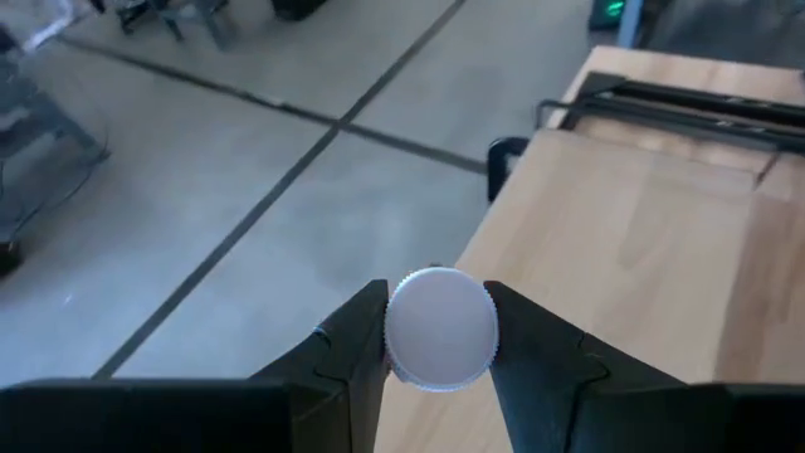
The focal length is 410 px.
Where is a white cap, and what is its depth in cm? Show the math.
Location: (440, 332)
Opposite edges: (441, 267), (441, 390)
Size in pixels = 390 - 267 = 123 px
True size: about 2.6 cm
Distance = focal length * true size / size in pixels = 410 * 2.6 / 123 = 8.7 cm
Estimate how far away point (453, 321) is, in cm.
8.8
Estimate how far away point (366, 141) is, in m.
2.03
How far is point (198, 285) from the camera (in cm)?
170.8
